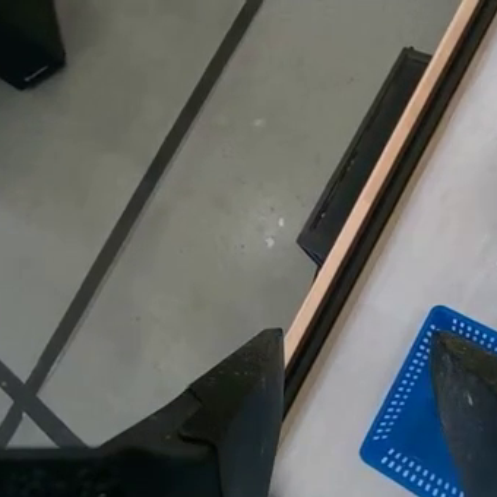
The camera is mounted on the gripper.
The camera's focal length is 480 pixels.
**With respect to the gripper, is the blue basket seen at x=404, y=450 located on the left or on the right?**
Right.

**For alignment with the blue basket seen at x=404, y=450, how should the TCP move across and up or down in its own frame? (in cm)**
7.3 centimetres right, then 26.0 centimetres down.

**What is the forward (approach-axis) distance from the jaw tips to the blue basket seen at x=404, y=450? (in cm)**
26.5 centimetres.

